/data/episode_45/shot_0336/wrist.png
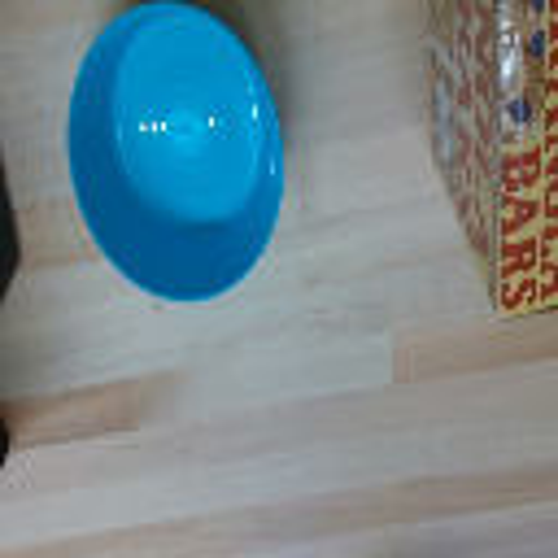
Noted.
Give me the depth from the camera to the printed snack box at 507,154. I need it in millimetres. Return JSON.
{"estimate_mm": 228}
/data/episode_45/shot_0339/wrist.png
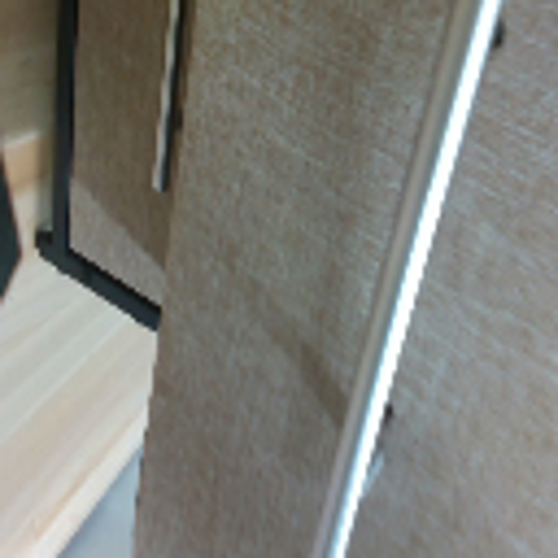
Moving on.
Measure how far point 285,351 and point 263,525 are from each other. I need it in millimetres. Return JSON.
{"estimate_mm": 63}
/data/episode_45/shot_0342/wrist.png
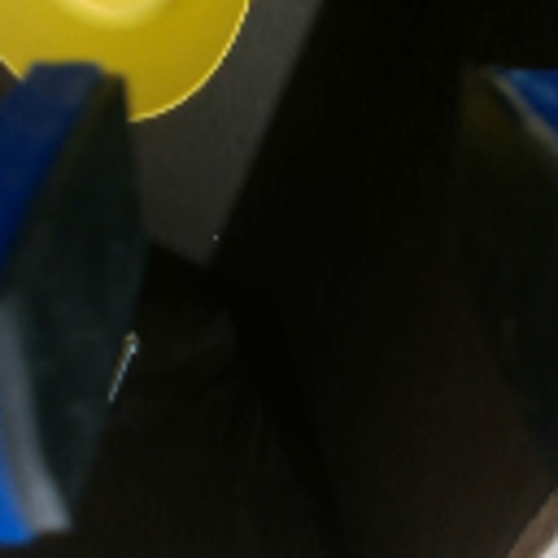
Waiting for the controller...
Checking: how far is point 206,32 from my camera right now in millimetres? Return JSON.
{"estimate_mm": 485}
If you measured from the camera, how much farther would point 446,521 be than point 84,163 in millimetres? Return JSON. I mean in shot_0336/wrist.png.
{"estimate_mm": 130}
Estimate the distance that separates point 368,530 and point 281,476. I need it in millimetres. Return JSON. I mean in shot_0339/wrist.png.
{"estimate_mm": 37}
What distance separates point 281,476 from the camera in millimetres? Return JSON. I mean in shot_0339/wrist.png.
{"estimate_mm": 220}
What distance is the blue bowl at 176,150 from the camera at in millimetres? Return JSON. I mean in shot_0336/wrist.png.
{"estimate_mm": 336}
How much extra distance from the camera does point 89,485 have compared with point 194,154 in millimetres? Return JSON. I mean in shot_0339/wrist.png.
{"estimate_mm": 486}
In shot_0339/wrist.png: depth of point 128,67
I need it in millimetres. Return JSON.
{"estimate_mm": 427}
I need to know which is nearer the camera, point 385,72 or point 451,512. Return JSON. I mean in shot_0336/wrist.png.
{"estimate": "point 385,72"}
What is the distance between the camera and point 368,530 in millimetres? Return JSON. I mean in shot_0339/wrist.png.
{"estimate_mm": 206}
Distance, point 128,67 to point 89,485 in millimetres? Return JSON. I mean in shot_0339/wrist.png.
{"estimate_mm": 441}
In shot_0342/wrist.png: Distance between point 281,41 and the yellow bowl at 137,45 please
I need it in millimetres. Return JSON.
{"estimate_mm": 134}
